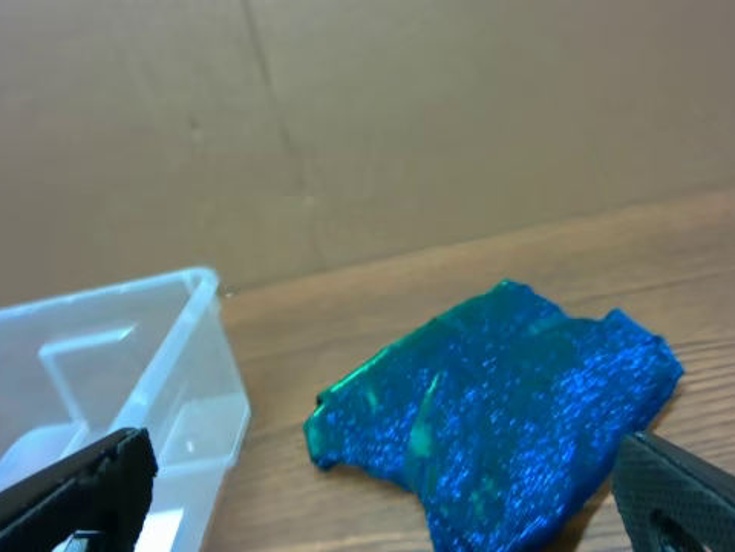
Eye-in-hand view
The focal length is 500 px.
Left or right: where is the sparkly blue-green cloth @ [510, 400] relative to the jaws?
Answer:
Right
Left or right: where is the container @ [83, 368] relative to the jaws?
Answer:
Left
What is the depth gap between the gripper fingertips and the container, along the approach direction only?
Answer:
About 0.291 m
How much more forward travel do the fingers need to be level with the sparkly blue-green cloth?
Answer:
About 0.189 m
